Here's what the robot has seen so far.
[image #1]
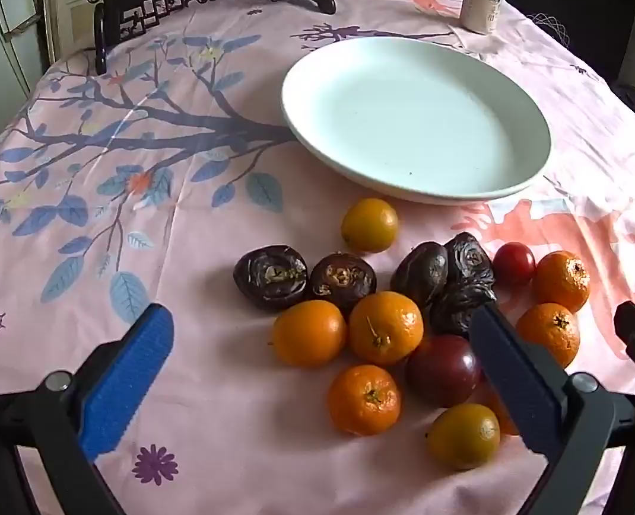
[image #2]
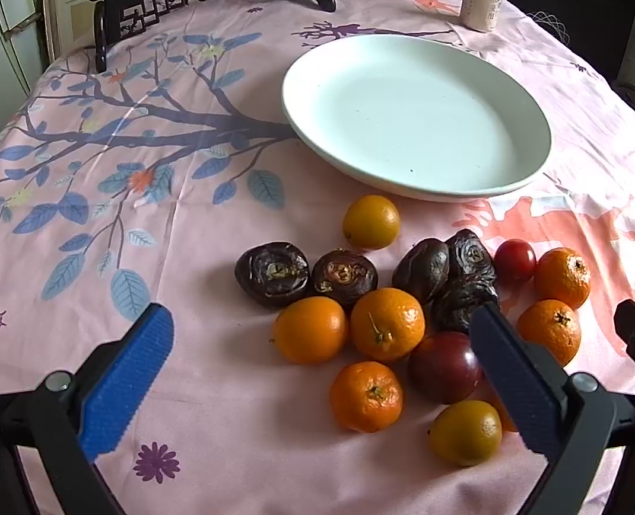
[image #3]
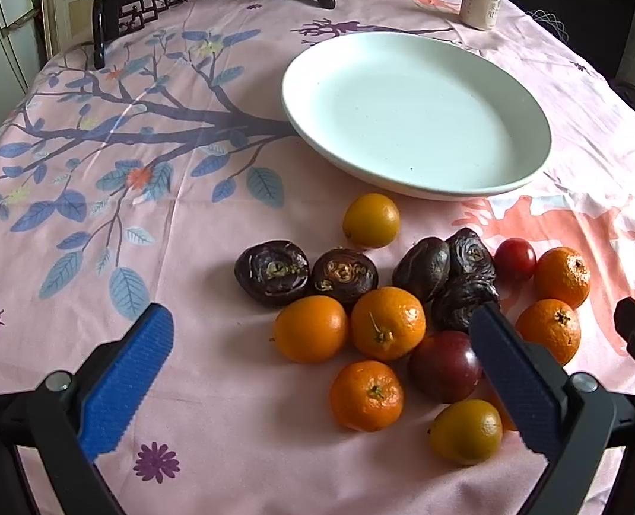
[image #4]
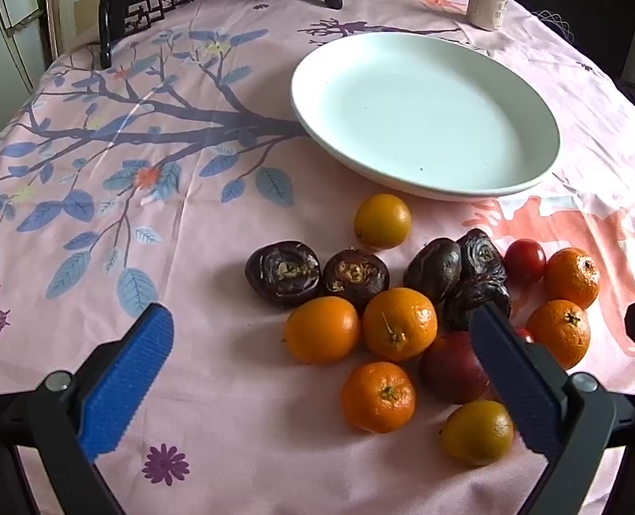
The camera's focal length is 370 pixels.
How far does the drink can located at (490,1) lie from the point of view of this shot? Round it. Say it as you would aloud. forty-two centimetres
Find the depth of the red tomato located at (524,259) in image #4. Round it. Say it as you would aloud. twenty-one centimetres
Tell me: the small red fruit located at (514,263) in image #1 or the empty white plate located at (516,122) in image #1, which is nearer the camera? the small red fruit
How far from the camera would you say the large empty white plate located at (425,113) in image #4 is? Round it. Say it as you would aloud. thirty-two centimetres
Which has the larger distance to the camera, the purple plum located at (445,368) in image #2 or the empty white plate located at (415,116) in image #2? the empty white plate
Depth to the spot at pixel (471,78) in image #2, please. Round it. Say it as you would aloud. thirty-five centimetres
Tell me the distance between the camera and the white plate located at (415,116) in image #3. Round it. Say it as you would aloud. thirty-two centimetres
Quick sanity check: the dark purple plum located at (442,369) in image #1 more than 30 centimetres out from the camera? no
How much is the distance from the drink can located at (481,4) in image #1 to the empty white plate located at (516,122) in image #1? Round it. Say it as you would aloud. twenty-nine centimetres
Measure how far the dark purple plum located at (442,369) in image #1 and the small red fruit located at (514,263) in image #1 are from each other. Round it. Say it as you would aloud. nine centimetres
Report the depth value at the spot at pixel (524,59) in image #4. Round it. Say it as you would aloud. thirty-nine centimetres
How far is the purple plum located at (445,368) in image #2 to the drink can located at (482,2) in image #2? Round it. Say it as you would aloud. fifty-five centimetres
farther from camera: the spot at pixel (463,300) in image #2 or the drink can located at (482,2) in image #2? the drink can located at (482,2) in image #2
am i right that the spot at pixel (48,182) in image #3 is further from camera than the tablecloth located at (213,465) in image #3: yes
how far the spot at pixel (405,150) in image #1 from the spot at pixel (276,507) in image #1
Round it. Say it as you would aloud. twenty-eight centimetres
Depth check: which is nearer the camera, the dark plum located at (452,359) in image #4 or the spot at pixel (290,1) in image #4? the dark plum located at (452,359) in image #4
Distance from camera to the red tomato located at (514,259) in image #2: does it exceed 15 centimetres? yes
